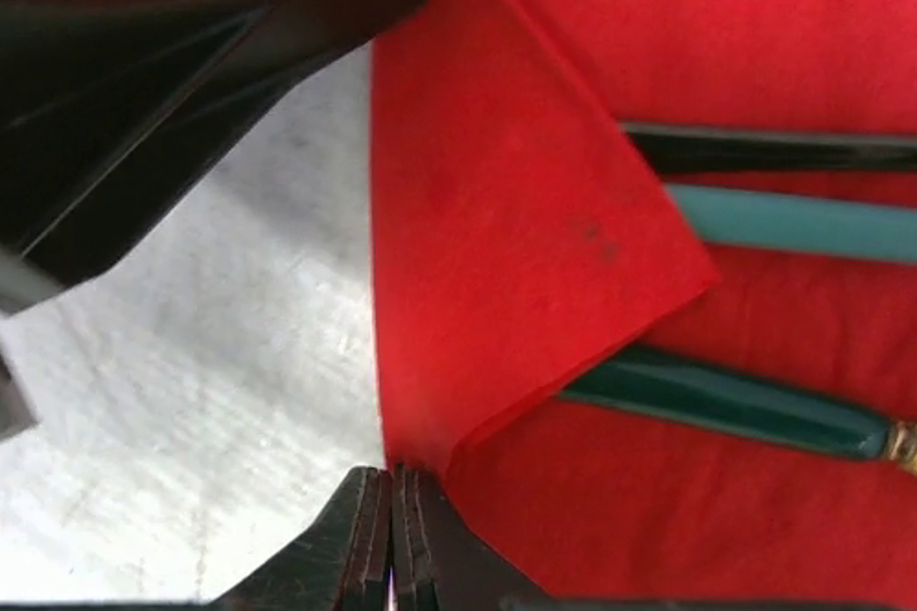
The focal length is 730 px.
width of the teal handle at (649, 381) ... 1 cm
the red sheet at (858, 37) depth estimate ... 10 cm
